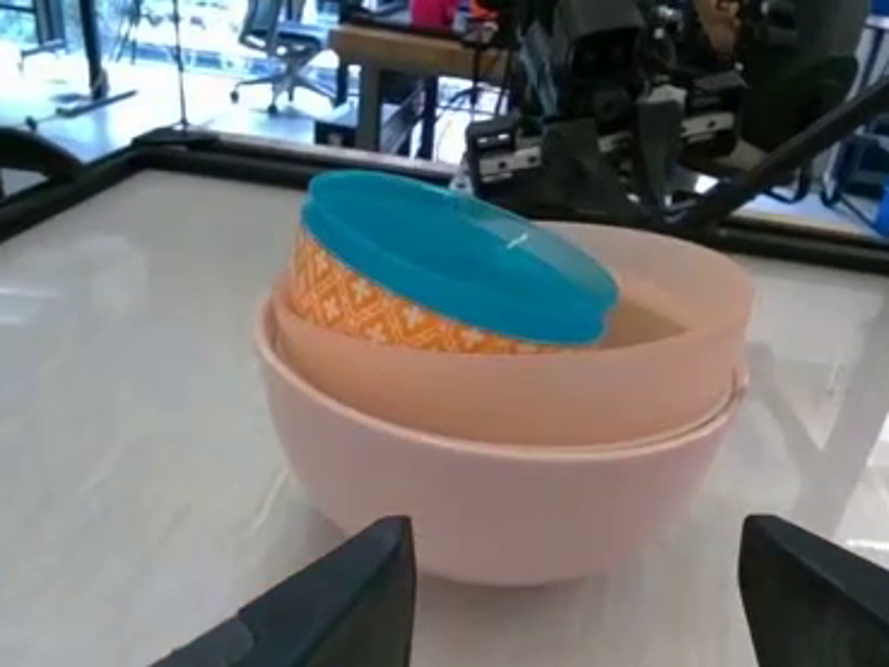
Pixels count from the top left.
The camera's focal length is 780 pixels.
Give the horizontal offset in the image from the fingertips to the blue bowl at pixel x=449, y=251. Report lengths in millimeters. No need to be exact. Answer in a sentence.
To line the gripper up with the blue bowl at pixel x=449, y=251, it needs to move 31 mm left.

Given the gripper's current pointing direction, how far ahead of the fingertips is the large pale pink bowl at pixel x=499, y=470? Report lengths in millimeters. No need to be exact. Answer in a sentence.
The along-axis distance from the fingertips to the large pale pink bowl at pixel x=499, y=470 works out to 112 mm.

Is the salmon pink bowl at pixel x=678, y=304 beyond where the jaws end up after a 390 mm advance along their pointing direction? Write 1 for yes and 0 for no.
0

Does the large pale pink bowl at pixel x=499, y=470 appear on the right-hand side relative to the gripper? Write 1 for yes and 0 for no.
0

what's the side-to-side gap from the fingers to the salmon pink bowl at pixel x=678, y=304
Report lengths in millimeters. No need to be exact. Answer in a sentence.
Measured left/right from the fingertips, the salmon pink bowl at pixel x=678, y=304 sits 60 mm right.

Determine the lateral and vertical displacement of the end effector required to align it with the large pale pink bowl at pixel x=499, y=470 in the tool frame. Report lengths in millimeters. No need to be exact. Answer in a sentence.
Aligning the claw with the large pale pink bowl at pixel x=499, y=470 in gripper coordinates takes 12 mm left and 36 mm down.

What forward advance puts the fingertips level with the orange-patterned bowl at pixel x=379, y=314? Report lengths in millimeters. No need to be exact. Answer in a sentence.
Only counting the approach direction, the orange-patterned bowl at pixel x=379, y=314 is forward of the fingertip plane by 139 mm.

